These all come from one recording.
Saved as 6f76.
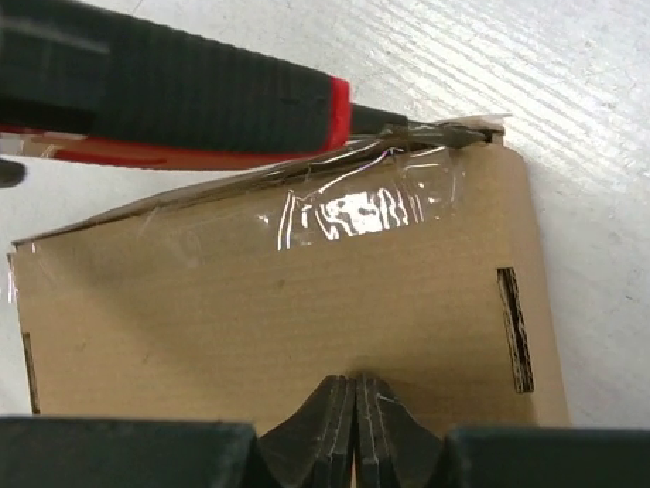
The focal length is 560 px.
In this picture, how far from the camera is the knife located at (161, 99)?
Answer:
About 7.2 cm.
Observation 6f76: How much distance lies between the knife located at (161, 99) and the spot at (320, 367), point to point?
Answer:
About 8.8 cm.
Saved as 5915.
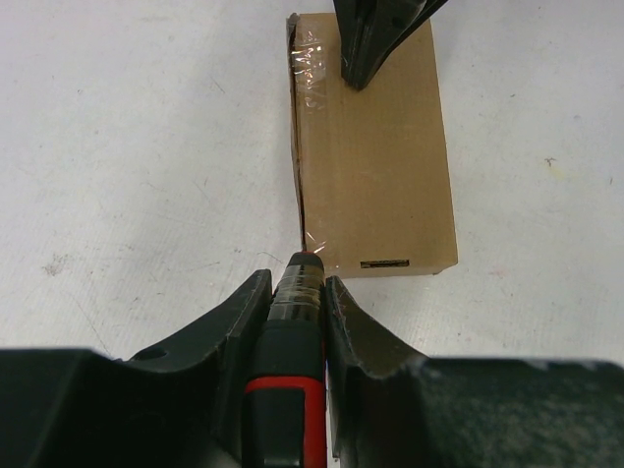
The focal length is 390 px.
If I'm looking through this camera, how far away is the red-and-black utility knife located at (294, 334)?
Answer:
About 9.6 cm.
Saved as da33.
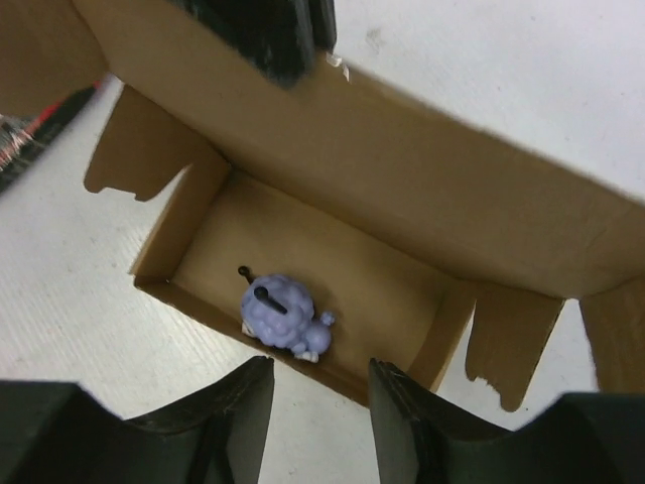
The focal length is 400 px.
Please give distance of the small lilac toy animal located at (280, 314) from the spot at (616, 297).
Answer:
About 15.5 cm.
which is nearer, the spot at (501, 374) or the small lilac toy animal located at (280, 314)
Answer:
The spot at (501, 374).
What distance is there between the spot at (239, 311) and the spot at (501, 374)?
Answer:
About 16.3 cm.
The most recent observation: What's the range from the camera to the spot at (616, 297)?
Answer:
About 11.1 cm.
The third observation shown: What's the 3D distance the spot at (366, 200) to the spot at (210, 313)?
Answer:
About 15.7 cm.
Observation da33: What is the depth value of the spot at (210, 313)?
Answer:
About 25.6 cm.
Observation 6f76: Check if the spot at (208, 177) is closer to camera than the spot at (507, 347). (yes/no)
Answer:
No.
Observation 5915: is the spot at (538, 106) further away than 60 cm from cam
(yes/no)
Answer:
No.
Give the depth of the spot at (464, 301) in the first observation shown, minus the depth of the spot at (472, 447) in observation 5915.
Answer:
9.8 cm.
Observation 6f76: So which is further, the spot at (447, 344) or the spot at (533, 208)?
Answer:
The spot at (533, 208).
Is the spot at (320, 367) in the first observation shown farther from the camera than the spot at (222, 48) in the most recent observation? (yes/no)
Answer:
Yes.
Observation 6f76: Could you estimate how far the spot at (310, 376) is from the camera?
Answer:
About 14.3 cm.
